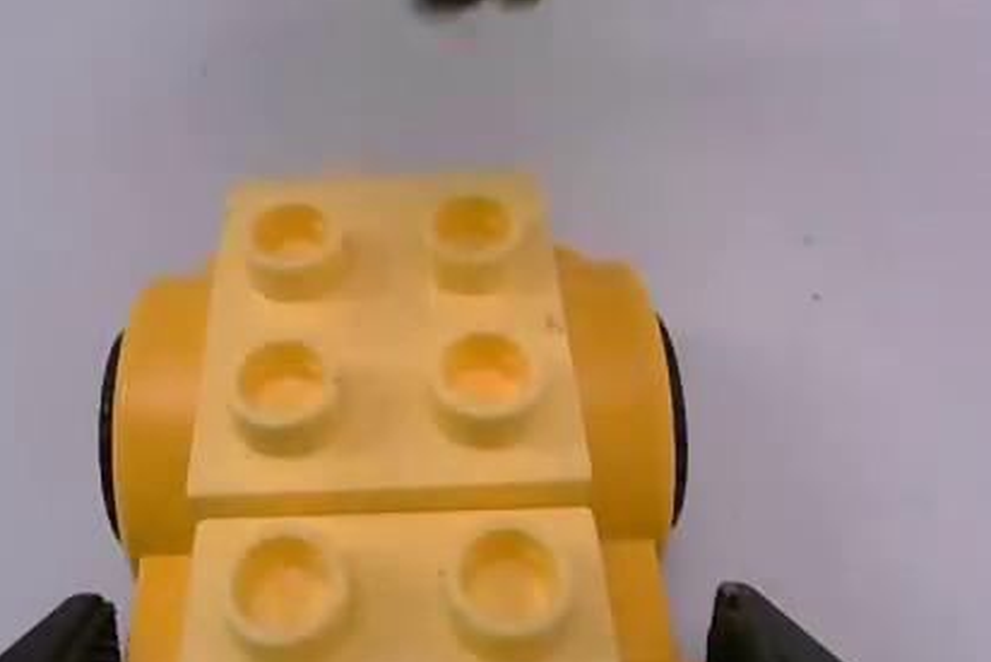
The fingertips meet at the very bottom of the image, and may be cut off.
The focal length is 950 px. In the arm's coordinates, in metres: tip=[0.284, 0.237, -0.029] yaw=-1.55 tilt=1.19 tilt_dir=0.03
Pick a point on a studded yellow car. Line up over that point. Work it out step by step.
Studded yellow car: pixel (376, 362)
Where the gripper would land: (408, 646)
Offset right in the picture ≈ -0.003 m
Offset up in the picture ≈ 0.013 m
Picture right, in the arm's axes = (cos(yaw), sin(yaw)) = (cos(-1.55), sin(-1.55)) = (0.021, -1.000)
Picture up, in the arm's axes = (-sin(yaw), cos(yaw)) = (1.000, 0.021)
Move = offset right × picture right + offset up × picture up = -0.003 × (0.021, -1.000) + 0.013 × (1.000, 0.021) = (0.013, 0.003) m
Goal = tip + move = (0.284, 0.237) + (0.013, 0.003) = (0.297, 0.240) m
Distance to move = √(0.013² + 0.003²) = 0.013 m
Lined up already (within 0.02 m)? 0.013 < 0.02, so yes
